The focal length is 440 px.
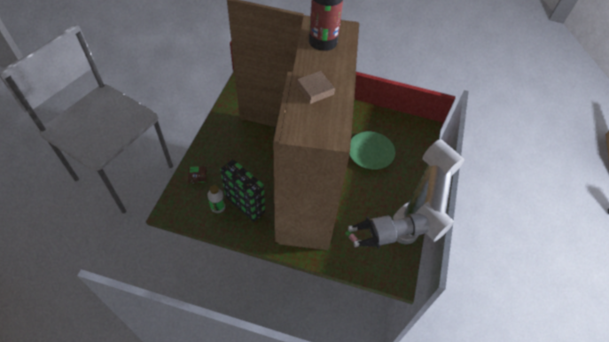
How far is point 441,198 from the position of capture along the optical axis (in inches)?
49.33

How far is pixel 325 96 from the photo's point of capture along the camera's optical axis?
1210 mm

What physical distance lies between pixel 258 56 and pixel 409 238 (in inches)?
33.66

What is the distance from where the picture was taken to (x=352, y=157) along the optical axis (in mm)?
1808

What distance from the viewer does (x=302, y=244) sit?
1581 mm

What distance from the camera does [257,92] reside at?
1762 millimetres

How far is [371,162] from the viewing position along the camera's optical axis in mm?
1822

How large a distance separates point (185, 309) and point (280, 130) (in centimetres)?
58.4

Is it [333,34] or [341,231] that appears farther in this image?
[341,231]

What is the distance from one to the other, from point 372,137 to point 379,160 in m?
0.116

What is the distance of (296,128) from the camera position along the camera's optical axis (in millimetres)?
1149

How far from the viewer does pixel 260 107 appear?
1831 mm

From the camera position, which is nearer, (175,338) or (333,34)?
(333,34)

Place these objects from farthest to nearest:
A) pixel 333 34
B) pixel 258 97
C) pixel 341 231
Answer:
pixel 258 97, pixel 341 231, pixel 333 34

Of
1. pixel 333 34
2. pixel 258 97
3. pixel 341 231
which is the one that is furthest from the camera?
pixel 258 97

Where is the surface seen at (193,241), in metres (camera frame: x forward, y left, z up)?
(2.472, 0.608, -0.387)

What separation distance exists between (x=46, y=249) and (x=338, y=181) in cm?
192.0

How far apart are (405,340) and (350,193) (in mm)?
956

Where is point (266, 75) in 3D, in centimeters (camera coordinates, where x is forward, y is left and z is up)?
(167.4, 14.3, 35.9)

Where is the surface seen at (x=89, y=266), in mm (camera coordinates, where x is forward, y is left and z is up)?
(2368, 1125, -497)

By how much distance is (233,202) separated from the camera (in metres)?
1.669

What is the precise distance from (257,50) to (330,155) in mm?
639
